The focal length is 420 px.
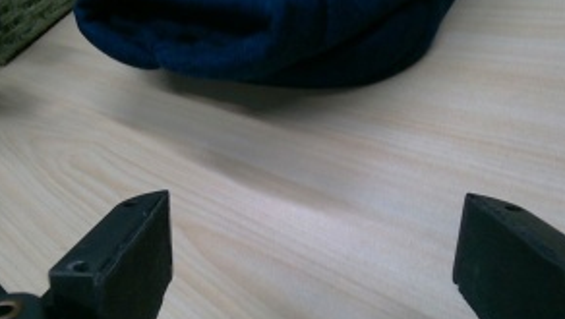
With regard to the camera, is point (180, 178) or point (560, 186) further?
point (180, 178)

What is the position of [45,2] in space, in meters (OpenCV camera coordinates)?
(-0.211, -0.139, 0.376)

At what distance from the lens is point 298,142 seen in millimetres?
188

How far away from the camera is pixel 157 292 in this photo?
8.6cm

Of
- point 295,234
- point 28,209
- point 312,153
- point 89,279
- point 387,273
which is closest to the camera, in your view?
point 89,279

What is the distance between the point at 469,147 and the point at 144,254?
125 millimetres

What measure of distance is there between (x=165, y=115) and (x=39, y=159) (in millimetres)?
87

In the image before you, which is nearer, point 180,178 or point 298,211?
point 298,211

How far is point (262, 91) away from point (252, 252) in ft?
0.304

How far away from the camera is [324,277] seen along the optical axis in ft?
0.468

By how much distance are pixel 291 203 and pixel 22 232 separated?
0.147 meters

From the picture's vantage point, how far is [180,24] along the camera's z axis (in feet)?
0.685

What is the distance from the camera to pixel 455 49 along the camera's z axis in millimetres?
192

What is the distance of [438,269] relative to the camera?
13.2 cm

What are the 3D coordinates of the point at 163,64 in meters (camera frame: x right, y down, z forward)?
(-0.057, -0.045, 0.202)

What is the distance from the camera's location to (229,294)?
0.493 feet

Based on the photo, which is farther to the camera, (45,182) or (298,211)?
(45,182)

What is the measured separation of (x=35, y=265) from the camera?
0.194 meters

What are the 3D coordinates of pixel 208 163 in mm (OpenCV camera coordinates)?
(-35, 2, 198)

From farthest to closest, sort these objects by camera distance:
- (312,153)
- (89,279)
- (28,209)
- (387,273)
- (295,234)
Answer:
1. (28,209)
2. (312,153)
3. (295,234)
4. (387,273)
5. (89,279)

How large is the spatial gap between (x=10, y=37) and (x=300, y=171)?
1.067 feet

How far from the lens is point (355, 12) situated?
17.9 centimetres

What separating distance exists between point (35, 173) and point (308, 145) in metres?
0.168
